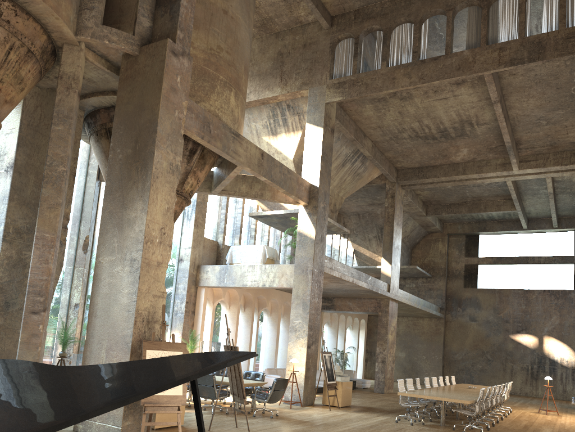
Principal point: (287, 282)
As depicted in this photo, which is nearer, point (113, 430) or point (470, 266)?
point (113, 430)

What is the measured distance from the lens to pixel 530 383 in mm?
25689

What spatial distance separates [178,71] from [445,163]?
1417 cm

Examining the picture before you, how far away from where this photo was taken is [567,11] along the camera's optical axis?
1190 centimetres

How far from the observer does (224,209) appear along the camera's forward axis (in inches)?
700

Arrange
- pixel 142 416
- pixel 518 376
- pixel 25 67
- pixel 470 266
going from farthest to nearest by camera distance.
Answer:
pixel 470 266
pixel 518 376
pixel 25 67
pixel 142 416

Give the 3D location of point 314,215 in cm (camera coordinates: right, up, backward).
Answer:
(77, 193, -1420)

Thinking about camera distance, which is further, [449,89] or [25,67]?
[449,89]

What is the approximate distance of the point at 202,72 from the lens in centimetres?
1054

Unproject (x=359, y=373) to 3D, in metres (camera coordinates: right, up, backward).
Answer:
(4.22, -5.28, -28.86)

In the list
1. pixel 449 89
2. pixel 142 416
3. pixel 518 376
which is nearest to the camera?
pixel 142 416

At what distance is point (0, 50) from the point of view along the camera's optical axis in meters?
7.48

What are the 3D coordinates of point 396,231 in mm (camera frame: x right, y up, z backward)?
(4646, 2182, -20991)

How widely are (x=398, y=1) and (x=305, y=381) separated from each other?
10.9 metres

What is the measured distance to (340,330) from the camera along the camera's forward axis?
26.6m

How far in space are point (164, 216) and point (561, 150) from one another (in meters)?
15.8

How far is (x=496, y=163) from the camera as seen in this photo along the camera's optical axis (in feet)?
62.3

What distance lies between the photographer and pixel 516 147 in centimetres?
1782

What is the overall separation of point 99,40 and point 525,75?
11.0 meters

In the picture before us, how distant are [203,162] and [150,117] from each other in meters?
3.53

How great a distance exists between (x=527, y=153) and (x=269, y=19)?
34.2ft

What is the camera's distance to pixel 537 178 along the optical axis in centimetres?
1915

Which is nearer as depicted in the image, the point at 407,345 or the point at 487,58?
the point at 487,58
